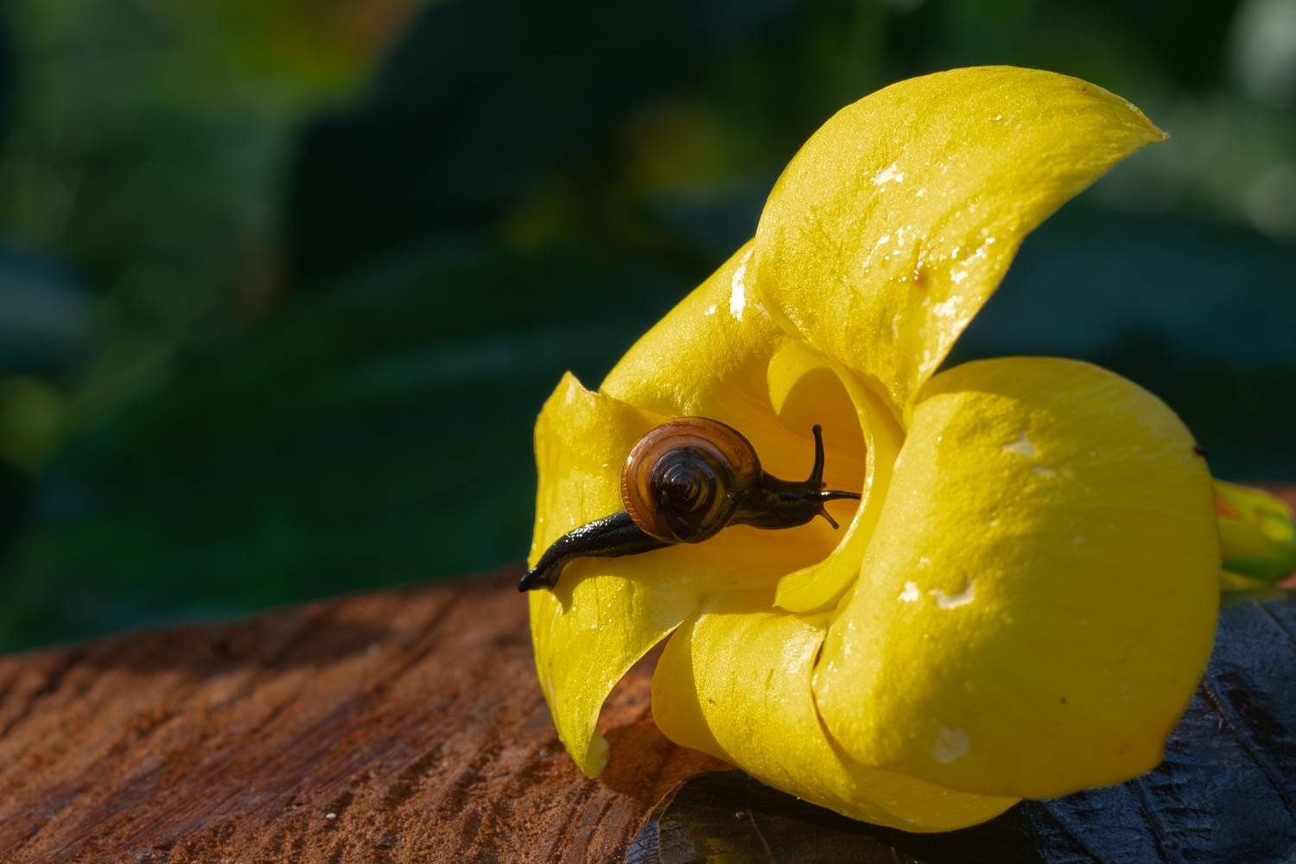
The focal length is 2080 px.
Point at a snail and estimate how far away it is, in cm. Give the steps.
Pixel: (689, 498)
Opposite edges: (517, 583), (821, 459)
Span in the image = √((821 - 517)² + (583 - 459)²) = 328 px
Real span ≈ 3.3 cm
Distance from the camera = focal length · real span / span in the image = 2080 · 3.3 / 328 = 20.9 cm
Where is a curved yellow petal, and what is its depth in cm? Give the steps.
Pixel: (1029, 587)
Opposite edges: (943, 785), (1114, 378)
Span in the image = √((1114 - 943)² + (785 - 378)²) = 441 px
Real span ≈ 3.9 cm
Distance from the camera = focal length · real span / span in the image = 2080 · 3.9 / 441 = 18.4 cm
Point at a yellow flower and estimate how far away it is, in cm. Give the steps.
Pixel: (956, 477)
Opposite edges: (852, 814), (956, 73)
Span in the image = √((956 - 852)² + (814 - 73)²) = 748 px
Real span ≈ 6.9 cm
Distance from the camera = focal length · real span / span in the image = 2080 · 6.9 / 748 = 19.2 cm
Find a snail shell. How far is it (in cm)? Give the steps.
Pixel: (687, 478)
Opposite edges: (630, 514), (748, 441)
Span in the image = √((748 - 630)² + (514 - 441)²) = 139 px
Real span ≈ 1.4 cm
Distance from the camera = focal length · real span / span in the image = 2080 · 1.4 / 139 = 20.9 cm
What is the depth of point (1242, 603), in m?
0.24
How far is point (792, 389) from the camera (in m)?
0.22
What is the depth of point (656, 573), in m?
0.22
